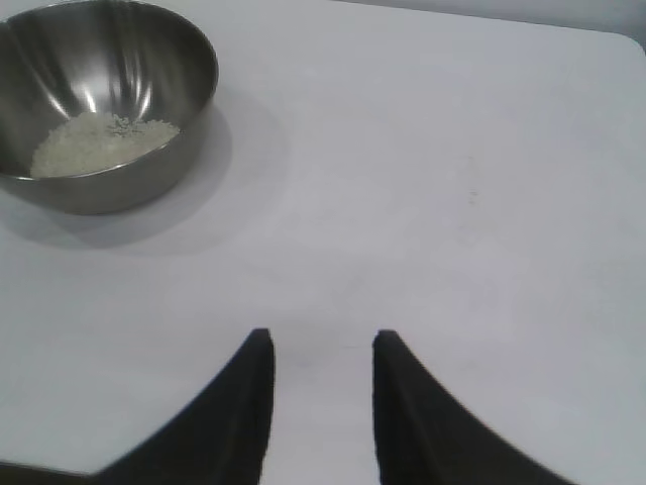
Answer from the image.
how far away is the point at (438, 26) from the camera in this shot Its depth is about 60.1 centimetres.
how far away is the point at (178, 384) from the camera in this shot Its depth is about 33.0 centimetres.
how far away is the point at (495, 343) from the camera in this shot Its depth is about 35.6 centimetres.
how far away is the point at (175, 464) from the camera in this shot Its depth is about 6.9 centimetres.
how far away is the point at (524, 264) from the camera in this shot Its depth is about 39.7 centimetres.
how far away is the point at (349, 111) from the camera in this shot Its depth is about 50.2 centimetres.
